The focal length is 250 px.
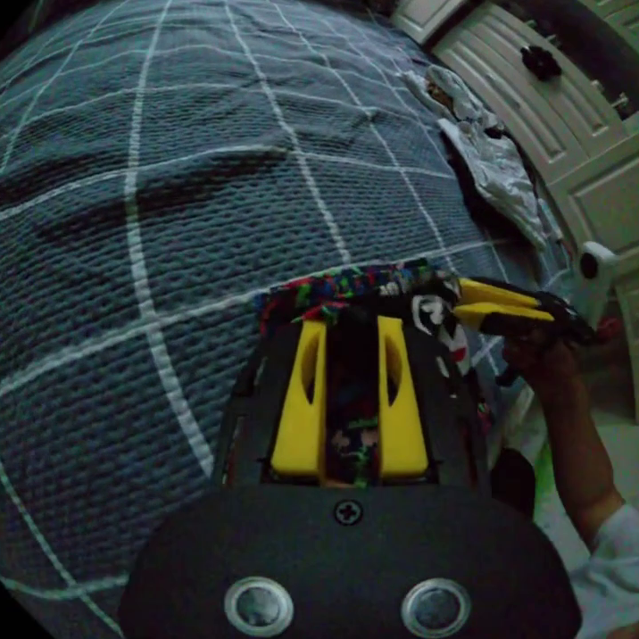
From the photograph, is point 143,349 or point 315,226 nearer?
point 143,349

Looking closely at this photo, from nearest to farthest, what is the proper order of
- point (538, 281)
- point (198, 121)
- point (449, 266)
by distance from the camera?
point (198, 121) < point (449, 266) < point (538, 281)

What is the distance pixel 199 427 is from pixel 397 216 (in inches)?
13.58

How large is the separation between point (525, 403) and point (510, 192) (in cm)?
45.9

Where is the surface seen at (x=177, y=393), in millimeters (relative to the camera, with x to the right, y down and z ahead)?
(-106, 53, 166)

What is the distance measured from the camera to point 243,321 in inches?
8.03

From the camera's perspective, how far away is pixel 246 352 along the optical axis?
0.636ft

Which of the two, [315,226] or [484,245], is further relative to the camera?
[484,245]

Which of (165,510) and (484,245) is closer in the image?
(165,510)

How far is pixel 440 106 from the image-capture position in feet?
1.714

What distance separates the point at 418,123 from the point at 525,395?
2.187 ft

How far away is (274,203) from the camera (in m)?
0.247

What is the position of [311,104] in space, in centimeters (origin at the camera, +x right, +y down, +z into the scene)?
(-2.4, -35.4, 32.7)

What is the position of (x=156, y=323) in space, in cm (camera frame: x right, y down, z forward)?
(-12.5, 0.3, 17.2)

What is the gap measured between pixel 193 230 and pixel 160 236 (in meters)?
0.030

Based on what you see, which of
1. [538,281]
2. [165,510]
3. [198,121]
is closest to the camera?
[165,510]

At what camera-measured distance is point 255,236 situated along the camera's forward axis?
0.229 meters

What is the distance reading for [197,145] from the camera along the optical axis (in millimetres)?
223

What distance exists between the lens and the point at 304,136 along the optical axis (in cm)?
29.4

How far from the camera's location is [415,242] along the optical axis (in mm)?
331

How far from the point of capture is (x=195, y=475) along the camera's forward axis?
0.501 ft

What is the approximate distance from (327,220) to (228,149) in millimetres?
142

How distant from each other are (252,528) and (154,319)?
0.574ft
